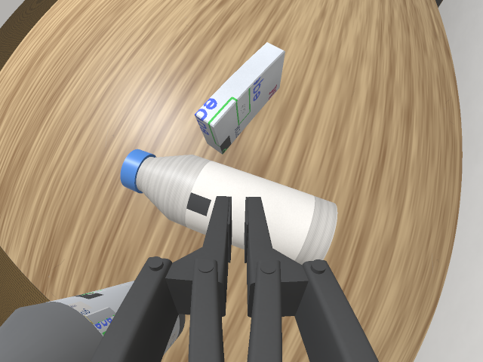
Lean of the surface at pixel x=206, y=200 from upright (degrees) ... 78°
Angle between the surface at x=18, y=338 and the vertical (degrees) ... 26°
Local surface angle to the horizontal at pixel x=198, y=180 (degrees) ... 12°
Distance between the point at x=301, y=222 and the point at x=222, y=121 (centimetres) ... 7.8 cm
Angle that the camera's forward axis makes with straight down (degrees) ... 15°
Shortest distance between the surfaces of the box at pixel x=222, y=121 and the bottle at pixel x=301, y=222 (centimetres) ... 1.5 cm
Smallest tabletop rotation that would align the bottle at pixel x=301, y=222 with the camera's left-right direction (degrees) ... 20°
